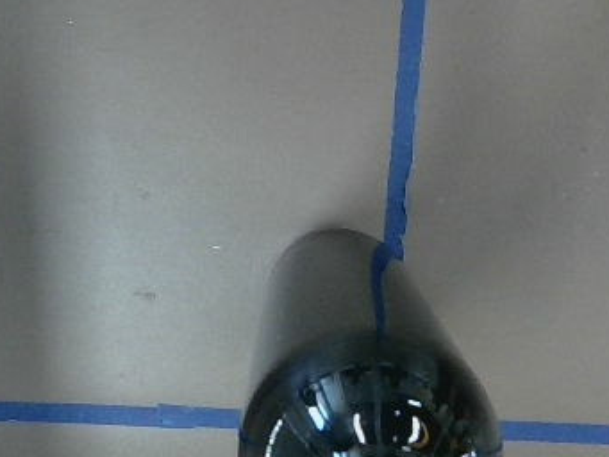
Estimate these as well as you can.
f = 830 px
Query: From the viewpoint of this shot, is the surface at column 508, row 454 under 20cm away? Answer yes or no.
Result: No
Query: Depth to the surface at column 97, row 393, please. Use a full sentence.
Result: The distance between the camera and the surface at column 97, row 393 comes out to 38.0cm.
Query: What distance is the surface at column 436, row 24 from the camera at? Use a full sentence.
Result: Along the camera's viewing axis, the surface at column 436, row 24 is 35.0cm out.
